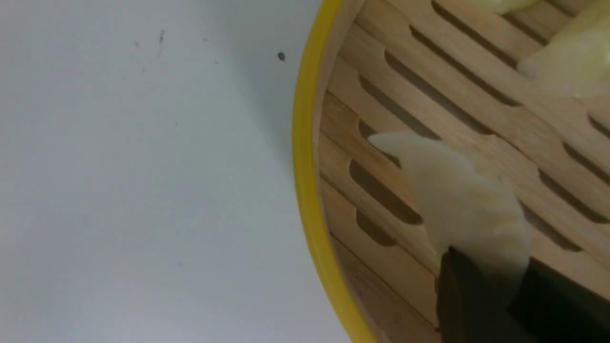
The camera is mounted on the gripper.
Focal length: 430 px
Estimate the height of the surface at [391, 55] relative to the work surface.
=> 0.031 m.
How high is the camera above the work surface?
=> 0.204 m.
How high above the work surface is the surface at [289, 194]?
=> 0.000 m.
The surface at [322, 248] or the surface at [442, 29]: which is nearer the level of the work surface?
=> The surface at [442, 29].
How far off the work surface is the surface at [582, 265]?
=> 0.030 m.
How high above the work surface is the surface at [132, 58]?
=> 0.000 m.
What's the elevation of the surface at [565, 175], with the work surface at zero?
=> 0.029 m.
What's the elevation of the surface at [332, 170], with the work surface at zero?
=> 0.030 m.
